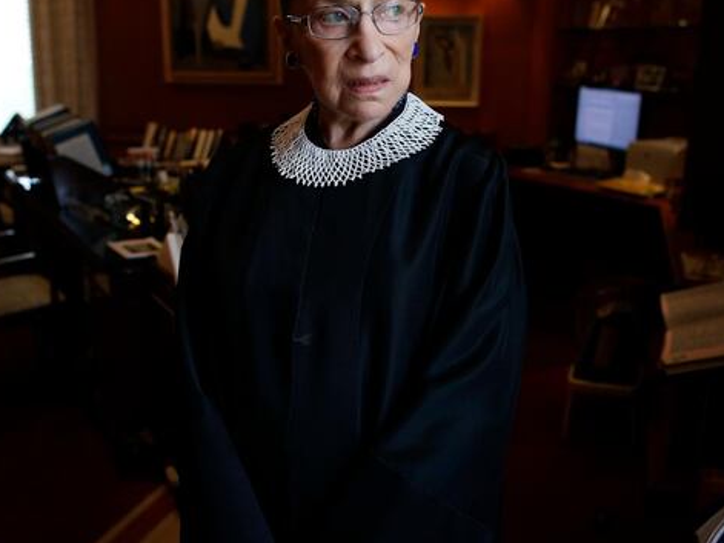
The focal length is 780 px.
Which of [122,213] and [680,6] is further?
[680,6]

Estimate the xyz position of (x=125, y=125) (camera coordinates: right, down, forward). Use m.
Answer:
(-2.12, -1.31, 6.94)

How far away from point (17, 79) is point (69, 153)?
4770mm

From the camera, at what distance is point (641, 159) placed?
3.94 meters

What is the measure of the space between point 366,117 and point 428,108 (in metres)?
0.12

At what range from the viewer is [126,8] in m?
6.73

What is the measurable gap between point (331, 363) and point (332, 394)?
0.04m

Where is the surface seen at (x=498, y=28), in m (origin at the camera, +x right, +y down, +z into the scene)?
(0.95, -1.68, 5.42)

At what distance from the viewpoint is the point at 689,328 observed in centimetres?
166

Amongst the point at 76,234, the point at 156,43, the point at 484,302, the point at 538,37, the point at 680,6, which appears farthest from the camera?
the point at 156,43

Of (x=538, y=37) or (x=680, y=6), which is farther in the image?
(x=538, y=37)

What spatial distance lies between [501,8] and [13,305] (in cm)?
376

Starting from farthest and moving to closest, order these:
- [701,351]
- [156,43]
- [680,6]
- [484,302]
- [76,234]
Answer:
[156,43] > [680,6] > [76,234] > [701,351] > [484,302]

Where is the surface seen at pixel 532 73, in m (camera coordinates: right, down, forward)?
(1.18, -1.37, 5.39)

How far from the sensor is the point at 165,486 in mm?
2812

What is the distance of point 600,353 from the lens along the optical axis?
117 inches

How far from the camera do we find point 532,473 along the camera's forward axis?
289 centimetres

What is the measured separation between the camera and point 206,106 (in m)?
6.59

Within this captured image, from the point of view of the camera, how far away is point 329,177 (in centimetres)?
109

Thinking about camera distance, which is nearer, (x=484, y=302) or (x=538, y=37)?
(x=484, y=302)

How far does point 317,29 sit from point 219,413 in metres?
0.56

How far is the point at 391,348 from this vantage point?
1.04 m

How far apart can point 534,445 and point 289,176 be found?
2.29 meters
